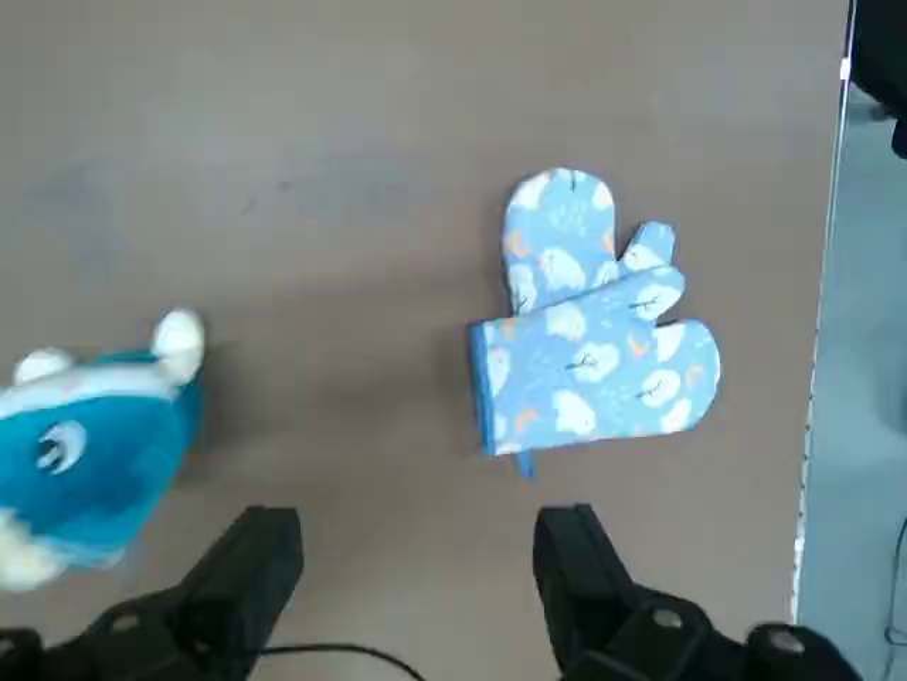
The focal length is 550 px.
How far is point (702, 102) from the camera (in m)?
0.516
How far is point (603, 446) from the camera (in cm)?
58.2
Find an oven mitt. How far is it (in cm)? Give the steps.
Position in the image: (581, 369)
Endpoints: (580, 295), (608, 437)
Size in pixels = √((608 - 580)² + (437 - 295)²) = 145 px
True size ≈ 14.3 cm
Depth = focal length · true size / size in pixels = 550 · 14.3 / 145 = 54.2 cm
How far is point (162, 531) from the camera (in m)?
0.490
